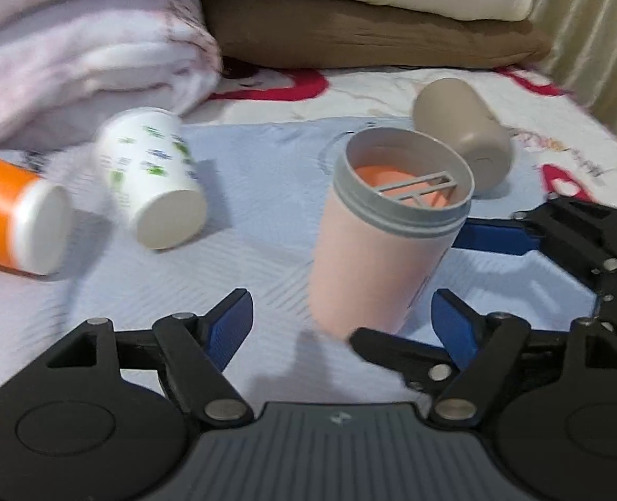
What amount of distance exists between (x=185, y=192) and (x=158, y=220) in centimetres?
2.5

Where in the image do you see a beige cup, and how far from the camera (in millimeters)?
(465, 132), 295 millimeters

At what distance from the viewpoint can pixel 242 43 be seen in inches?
16.41

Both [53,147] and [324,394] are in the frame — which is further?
[53,147]

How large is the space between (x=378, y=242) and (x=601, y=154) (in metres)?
0.604

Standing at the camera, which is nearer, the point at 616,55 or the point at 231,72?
the point at 231,72

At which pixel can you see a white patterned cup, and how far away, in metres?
(154, 185), 0.220 metres

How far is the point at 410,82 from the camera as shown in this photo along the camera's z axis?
1.723 ft

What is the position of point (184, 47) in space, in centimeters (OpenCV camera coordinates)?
(-11.9, -18.6, 31.8)

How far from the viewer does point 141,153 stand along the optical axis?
230 millimetres

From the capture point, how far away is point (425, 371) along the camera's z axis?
5.33 inches

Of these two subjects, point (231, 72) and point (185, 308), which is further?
point (231, 72)

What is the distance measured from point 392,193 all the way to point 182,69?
0.282 metres

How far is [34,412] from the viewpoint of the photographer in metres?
0.055

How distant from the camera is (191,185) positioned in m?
0.234

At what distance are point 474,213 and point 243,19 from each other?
0.348m

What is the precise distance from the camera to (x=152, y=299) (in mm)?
229

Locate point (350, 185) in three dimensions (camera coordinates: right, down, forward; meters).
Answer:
(0.016, -0.024, 0.146)

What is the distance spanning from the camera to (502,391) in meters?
0.067
